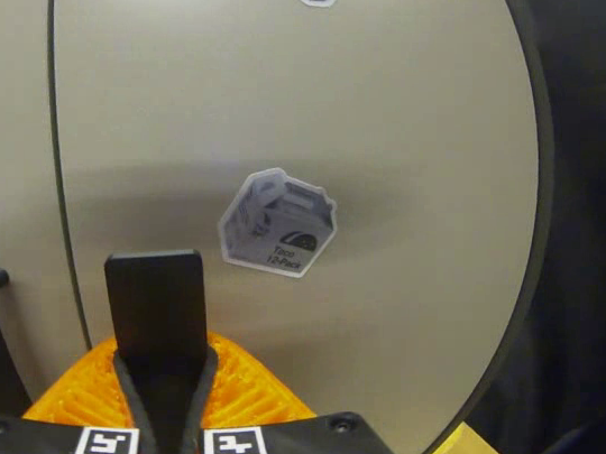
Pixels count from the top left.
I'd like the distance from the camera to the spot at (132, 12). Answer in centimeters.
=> The spot at (132, 12) sits about 10.5 centimeters away.
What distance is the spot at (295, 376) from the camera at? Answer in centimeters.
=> Roughly 18.0 centimeters from the viewpoint.
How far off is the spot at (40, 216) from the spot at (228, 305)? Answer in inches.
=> My estimate is 3.5 inches.
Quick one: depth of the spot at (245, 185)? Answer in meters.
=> Roughly 0.140 meters.
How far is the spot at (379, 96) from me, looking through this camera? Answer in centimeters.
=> Close to 15.4 centimeters.
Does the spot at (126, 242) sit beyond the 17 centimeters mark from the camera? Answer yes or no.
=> no
